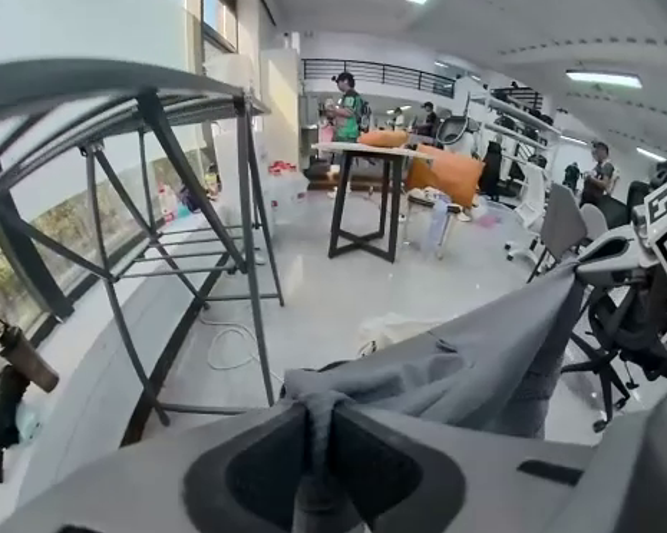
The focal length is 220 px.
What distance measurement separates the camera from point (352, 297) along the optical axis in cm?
121.3

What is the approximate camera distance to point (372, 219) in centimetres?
231.4

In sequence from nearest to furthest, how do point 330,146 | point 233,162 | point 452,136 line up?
point 330,146 < point 233,162 < point 452,136

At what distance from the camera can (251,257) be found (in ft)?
1.538

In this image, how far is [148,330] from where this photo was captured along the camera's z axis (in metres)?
0.632

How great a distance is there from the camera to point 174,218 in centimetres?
113.1

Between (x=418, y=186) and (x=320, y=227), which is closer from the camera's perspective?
(x=418, y=186)

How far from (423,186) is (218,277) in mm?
1582

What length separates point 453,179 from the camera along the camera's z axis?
144.6 cm

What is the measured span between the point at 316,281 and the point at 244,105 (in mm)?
1037

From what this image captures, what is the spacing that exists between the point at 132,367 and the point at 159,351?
0.518 ft

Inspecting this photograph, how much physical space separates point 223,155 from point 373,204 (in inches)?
78.13

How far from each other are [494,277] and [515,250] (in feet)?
2.118

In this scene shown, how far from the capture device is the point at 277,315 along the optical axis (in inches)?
41.57

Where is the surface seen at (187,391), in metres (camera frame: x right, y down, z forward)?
(-0.580, 0.485, 0.657)

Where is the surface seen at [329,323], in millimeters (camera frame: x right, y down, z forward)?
(-19, 278, 1037)

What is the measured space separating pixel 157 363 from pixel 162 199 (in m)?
0.916

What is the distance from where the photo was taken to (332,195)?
3018 mm

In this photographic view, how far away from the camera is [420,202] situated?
152.9cm

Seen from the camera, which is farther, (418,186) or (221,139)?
(418,186)

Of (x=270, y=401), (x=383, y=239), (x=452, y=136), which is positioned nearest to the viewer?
(x=270, y=401)

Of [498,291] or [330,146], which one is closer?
[330,146]

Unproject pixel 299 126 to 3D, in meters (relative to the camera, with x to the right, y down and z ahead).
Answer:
(-0.396, -1.747, 2.496)
